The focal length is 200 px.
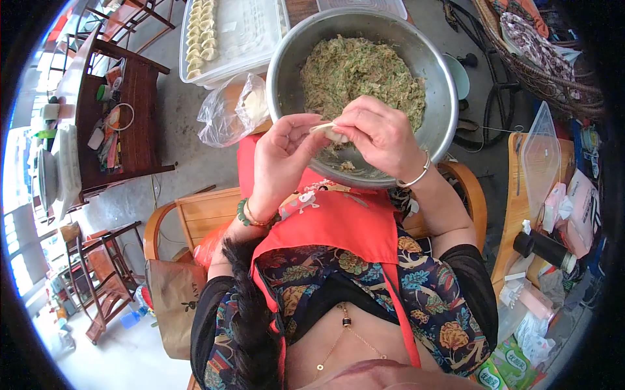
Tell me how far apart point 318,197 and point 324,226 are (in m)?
0.080

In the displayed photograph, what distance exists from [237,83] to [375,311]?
538mm

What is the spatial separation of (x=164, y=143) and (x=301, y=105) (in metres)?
1.046

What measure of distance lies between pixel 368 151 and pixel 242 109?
0.945ft

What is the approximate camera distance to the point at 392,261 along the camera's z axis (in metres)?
0.215

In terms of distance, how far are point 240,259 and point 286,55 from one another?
36.6 centimetres

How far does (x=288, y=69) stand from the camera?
14.01 inches

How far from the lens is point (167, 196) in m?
1.082

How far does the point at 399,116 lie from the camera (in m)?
0.189

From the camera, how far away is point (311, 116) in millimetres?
239

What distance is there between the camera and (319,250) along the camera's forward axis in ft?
0.816

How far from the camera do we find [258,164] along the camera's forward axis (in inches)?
9.17

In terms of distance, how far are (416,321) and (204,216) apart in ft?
2.958

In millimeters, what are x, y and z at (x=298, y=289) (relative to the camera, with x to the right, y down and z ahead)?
(-13, 105, 197)

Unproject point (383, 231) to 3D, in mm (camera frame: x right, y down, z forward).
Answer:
(98, 53, 255)

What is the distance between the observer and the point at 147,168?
85.9cm

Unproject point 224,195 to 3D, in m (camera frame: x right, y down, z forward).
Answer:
(-0.290, 0.011, 0.637)

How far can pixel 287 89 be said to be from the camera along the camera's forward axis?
14.80 inches
